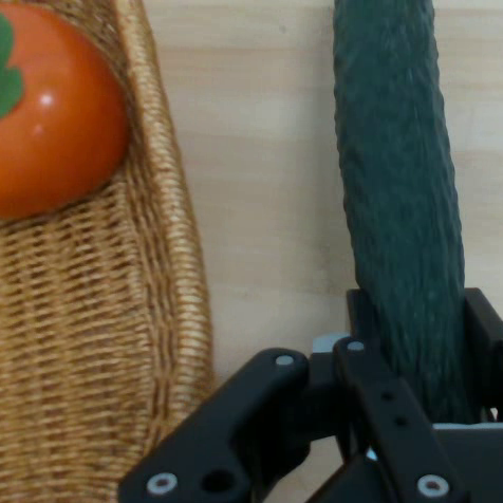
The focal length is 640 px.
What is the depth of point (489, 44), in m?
0.295
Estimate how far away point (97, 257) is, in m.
0.289
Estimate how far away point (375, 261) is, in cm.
18.0
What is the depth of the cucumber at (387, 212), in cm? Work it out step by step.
Actual size ~ 3.3 cm
Edge pixels: (347, 218), (458, 204)
Size in pixels = sqrt((458 - 347)**2 + (218 - 204)**2) = 112 px
Distance = focal length * actual size / size in pixels = 640 * 3.3 / 112 = 18.9 cm
